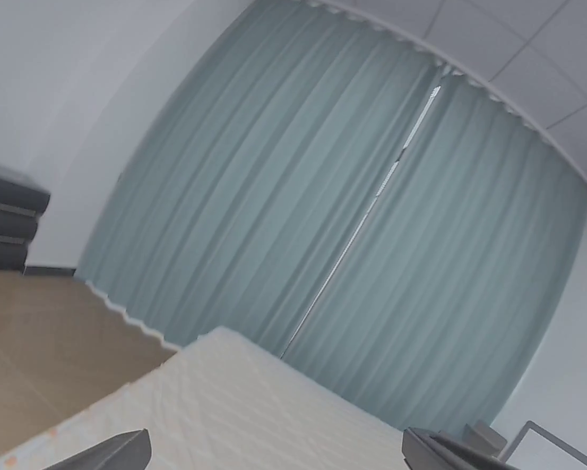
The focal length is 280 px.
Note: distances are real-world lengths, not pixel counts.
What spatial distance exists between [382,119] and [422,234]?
822 millimetres

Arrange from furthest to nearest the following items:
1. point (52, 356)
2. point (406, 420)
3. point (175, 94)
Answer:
1. point (175, 94)
2. point (406, 420)
3. point (52, 356)

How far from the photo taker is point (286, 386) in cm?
104.5

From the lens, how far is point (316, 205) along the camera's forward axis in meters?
1.774

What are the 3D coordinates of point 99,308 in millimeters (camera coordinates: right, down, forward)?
(-1332, 445, 1578)

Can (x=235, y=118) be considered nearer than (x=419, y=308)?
No

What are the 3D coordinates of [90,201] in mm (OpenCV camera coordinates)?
(-1387, -296, 1655)

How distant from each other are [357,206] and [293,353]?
1.019 meters

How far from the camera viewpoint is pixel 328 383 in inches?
62.38

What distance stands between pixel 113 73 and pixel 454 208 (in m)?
2.318

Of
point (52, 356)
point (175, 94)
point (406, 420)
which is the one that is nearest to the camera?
point (52, 356)

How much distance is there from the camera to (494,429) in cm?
143.8

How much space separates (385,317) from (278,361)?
76.0 cm

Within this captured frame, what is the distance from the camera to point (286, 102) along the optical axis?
1.897 meters

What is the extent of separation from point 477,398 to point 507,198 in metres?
1.456

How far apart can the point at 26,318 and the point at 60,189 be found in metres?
0.817

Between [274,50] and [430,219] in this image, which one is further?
[274,50]

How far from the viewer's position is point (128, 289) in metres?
1.716

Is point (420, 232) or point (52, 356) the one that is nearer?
point (52, 356)

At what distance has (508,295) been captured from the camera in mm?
1657

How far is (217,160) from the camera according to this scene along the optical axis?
184.1 cm

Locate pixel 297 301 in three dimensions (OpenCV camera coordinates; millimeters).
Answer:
(27, 412, 1680)

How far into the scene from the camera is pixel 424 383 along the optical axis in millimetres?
1577
